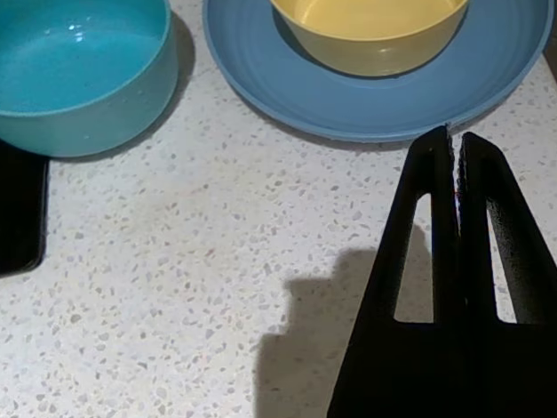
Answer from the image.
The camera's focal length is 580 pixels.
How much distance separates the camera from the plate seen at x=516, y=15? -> 32 centimetres
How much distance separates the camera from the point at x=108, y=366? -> 30 centimetres
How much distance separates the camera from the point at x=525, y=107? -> 32 centimetres
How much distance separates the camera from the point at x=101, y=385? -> 29 centimetres
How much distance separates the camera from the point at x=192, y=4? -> 39 centimetres
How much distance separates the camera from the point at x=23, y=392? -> 30 centimetres
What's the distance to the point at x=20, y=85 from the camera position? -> 36 centimetres
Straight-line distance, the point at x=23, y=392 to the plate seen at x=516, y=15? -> 33 centimetres
